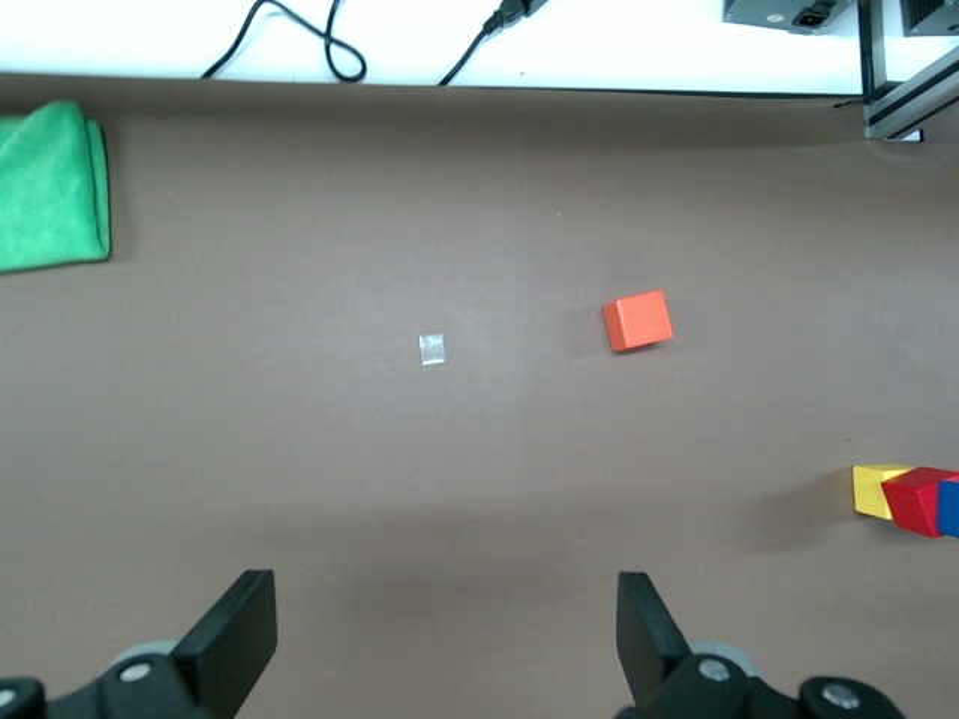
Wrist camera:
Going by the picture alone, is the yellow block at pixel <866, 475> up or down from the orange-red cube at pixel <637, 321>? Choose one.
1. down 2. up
1. down
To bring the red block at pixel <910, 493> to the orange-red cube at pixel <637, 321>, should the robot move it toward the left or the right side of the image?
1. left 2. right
1. left
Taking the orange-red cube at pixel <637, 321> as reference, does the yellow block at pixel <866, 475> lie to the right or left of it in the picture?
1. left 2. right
2. right
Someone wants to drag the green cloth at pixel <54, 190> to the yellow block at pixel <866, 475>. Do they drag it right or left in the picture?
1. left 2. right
2. right
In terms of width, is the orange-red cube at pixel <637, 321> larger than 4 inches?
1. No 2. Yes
1. No
